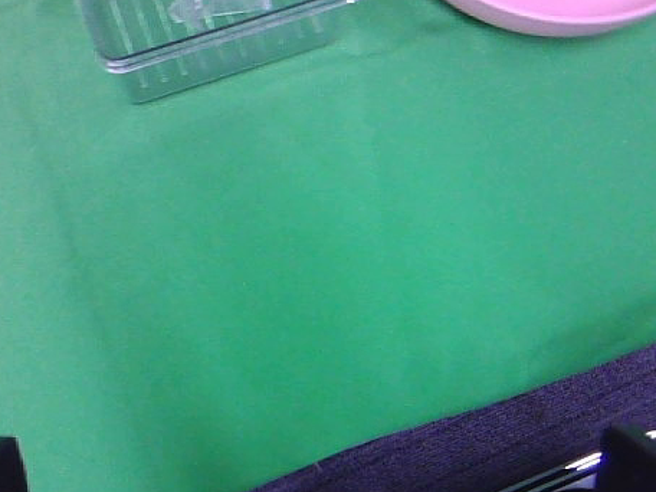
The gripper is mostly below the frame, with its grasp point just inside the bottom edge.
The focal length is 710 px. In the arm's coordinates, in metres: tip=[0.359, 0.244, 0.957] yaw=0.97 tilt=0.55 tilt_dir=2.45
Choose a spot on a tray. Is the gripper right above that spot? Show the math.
Tray: pixel (210, 33)
Going straight down, the gripper lands at: (269, 447)
Gap right in the picture ≈ -0.034 m
Gap up in the picture ≈ 0.193 m
Picture right, in the arm's axes = (cos(yaw), sin(yaw)) = (cos(0.97), sin(0.97)) = (0.565, 0.825)
Picture up, in the arm's axes = (-sin(yaw), cos(yaw)) = (-0.825, 0.565)
Move = gap right · picture right + gap up · picture up = -0.034 · (0.565, 0.825) + 0.193 · (-0.825, 0.565) = (-0.178, 0.081) m
Target = tip + move = (0.359, 0.244) + (-0.178, 0.081) = (0.181, 0.325) m
Distance to move = √((-0.178)² + 0.081²) = 0.196 m
Lined up (within 0.02 m)? 0.196 ≥ 0.02, so no
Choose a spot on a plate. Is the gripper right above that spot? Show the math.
Plate: pixel (556, 3)
Going straight down, the gripper lands at: (269, 447)
Gap right in the picture ≈ 0.150 m
Gap up in the picture ≈ 0.241 m
Picture right, in the arm's axes = (cos(yaw), sin(yaw)) = (cos(0.97), sin(0.97)) = (0.565, 0.825)
Picture up, in the arm's axes = (-sin(yaw), cos(yaw)) = (-0.825, 0.565)
Move = gap right · picture right + gap up · picture up = 0.150 · (0.565, 0.825) + 0.241 · (-0.825, 0.565) = (-0.114, 0.260) m
Target = tip + move = (0.359, 0.244) + (-0.114, 0.260) = (0.245, 0.504) m
Distance to move = √((-0.114)² + 0.260²) = 0.284 m
Lined up (within 0.02 m)? 0.284 ≥ 0.02, so no
